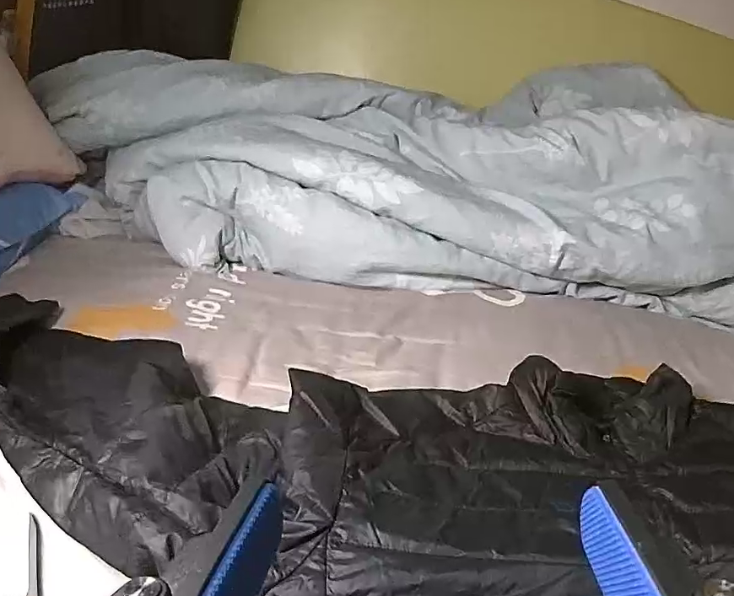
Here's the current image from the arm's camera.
Which object, the spot at (487, 218) or the spot at (332, 480), has more distance to the camera?
the spot at (487, 218)

Which object, the spot at (237, 22) or the spot at (305, 447), has more distance to the camera?
the spot at (237, 22)

Which object, the spot at (389, 453) or the spot at (488, 325), has more distance to the camera?
the spot at (488, 325)

Range to the spot at (596, 458) (centimetres)?
31.9 cm

I want to know how far the spot at (237, 22) is from the spot at (596, 458). In centimetres, please.
98.0 cm

